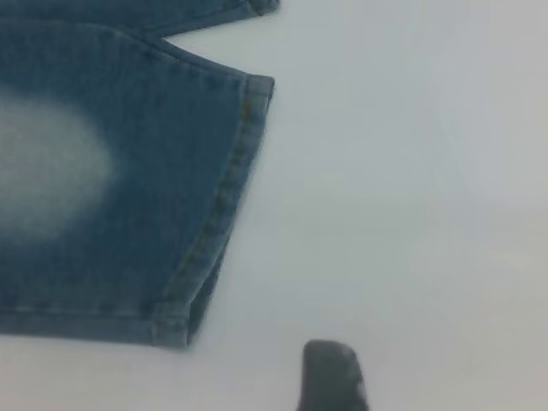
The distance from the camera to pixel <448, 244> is 0.468m.
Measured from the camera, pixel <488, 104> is 0.520m away.
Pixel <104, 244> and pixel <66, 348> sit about 0.065m from each other.
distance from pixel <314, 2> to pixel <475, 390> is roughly 0.290m
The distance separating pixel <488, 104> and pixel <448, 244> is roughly 0.106m.
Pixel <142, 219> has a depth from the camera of 0.474m.
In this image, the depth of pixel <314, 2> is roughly 0.571m.
